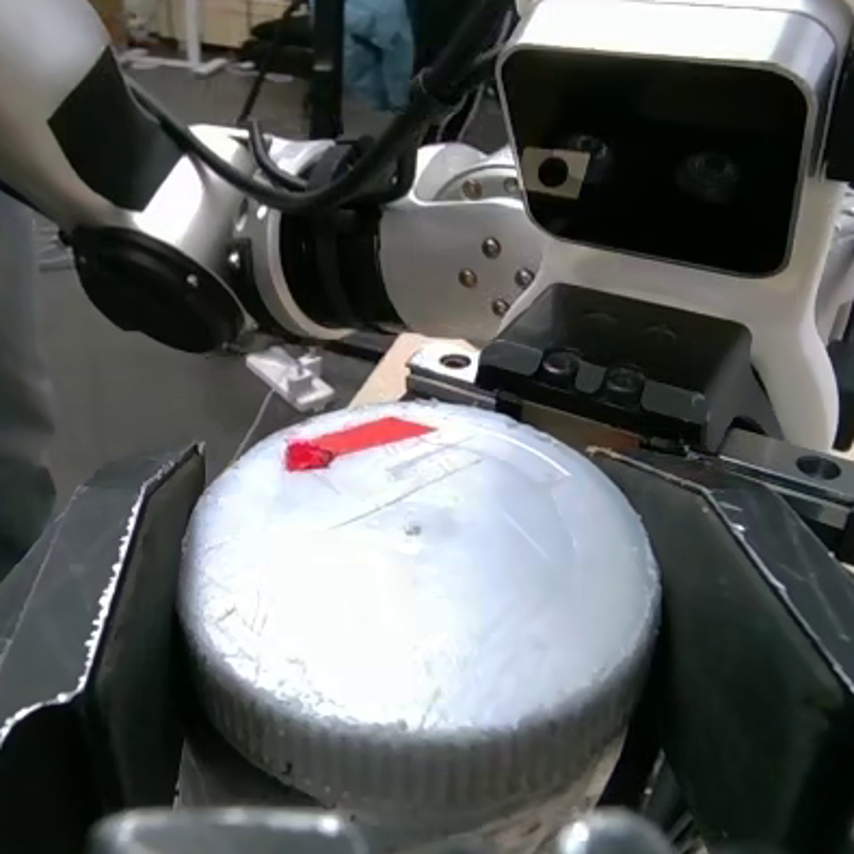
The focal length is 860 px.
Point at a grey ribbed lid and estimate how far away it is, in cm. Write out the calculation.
Position in the image: (418, 619)
Edges: (180, 609), (658, 609)
Size in the image = 658 - 180 = 478 px
Actual size ~ 4.2 cm
Depth = focal length * actual size / size in the image = 860 * 4.2 / 478 = 7.6 cm
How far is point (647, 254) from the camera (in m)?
0.135
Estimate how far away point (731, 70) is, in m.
0.103
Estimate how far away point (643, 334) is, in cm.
13.4
